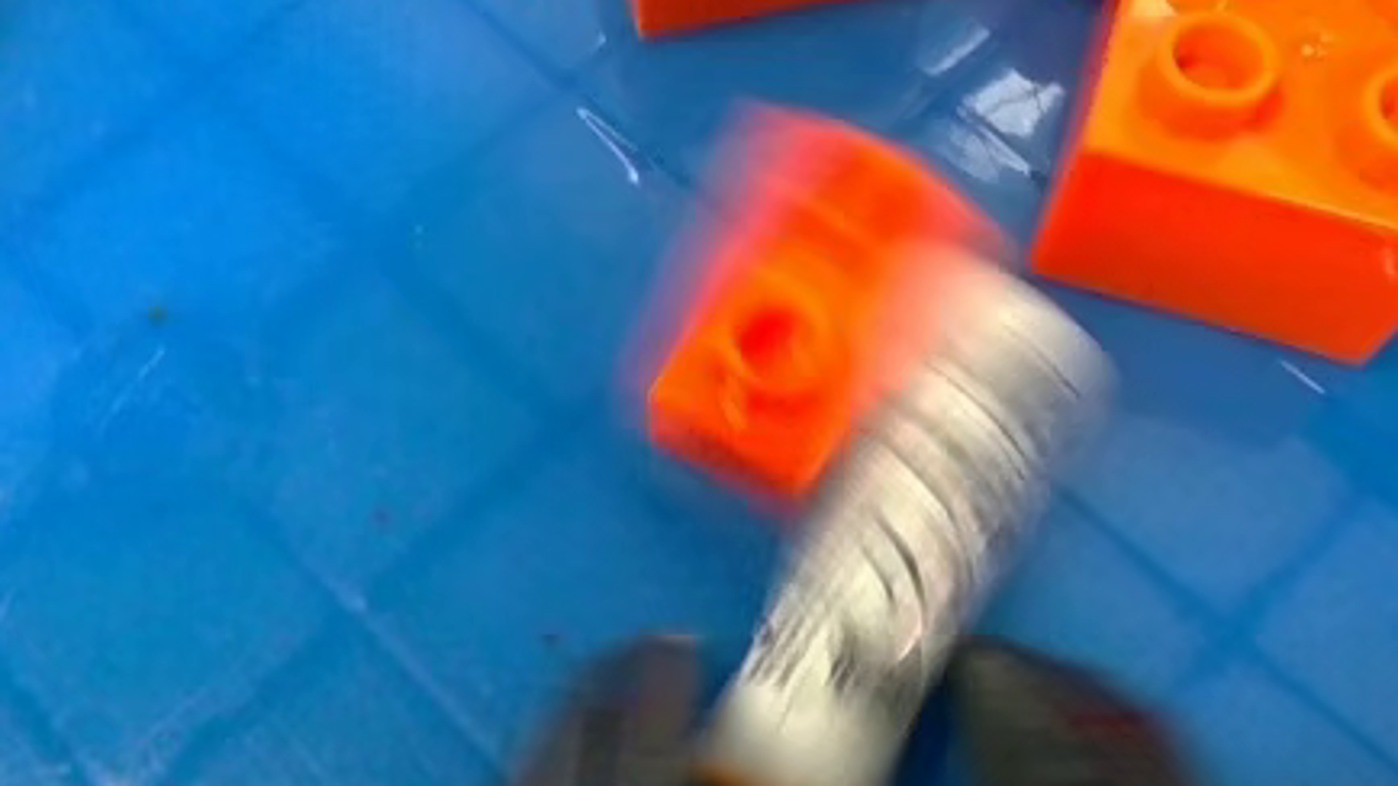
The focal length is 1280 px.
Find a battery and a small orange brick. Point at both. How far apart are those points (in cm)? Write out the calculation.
Battery: at (897, 562), depth ≈ 10.2 cm
Small orange brick: at (774, 352), depth ≈ 11.0 cm
Gap across the image ≈ 2.0 cm
Depth gap = 11.0 - 10.2 = 0.8 cm
Straight-line distance = sqrt(gap across the image^2 + depth gap^2) = sqrt(2.0^2 + 0.8^2) = 2.2 cm
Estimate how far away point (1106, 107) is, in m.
0.108
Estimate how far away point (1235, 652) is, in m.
0.109
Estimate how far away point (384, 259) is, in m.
0.127
